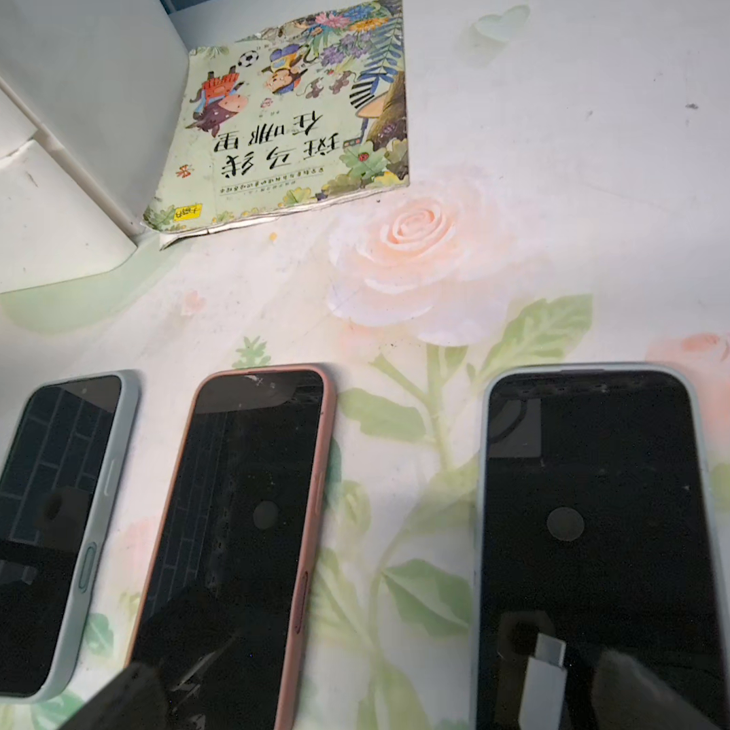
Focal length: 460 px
Question: Would the gripper still be short of the pink-cased phone at (293,654) after advancing 0.1 m in the direction it points? Answer yes or no.
Answer: no

Question: In order to align with the pink phone at (221,615), should the arm translate left or right? Use a full sentence.
Answer: The side of the gripper that the pink phone at (221,615) is on is the left.

Question: In which lateral direction, left or right, does the pink-cased phone at (293,654) sit relative to the gripper? Use a full sentence.
Answer: Relative to the end effector, the pink-cased phone at (293,654) falls on the left.

Question: Find the depth of the pink phone at (221,615). Report lengths in meters. Use a full sentence.
Answer: The pink phone at (221,615) is at a depth of 0.186 m.

